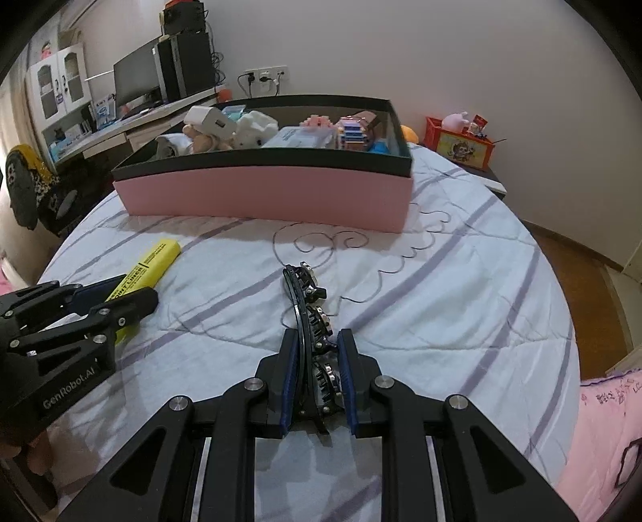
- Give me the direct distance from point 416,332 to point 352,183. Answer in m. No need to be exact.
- They're about 0.10 meters apart.
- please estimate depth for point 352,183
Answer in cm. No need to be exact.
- Roughly 15 centimeters.
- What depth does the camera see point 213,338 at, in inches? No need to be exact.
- 5 inches or so.
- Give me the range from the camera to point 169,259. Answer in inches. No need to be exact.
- About 6 inches from the camera.
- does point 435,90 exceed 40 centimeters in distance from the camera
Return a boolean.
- True
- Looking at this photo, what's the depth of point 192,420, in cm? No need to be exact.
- I'd estimate 6 centimeters.
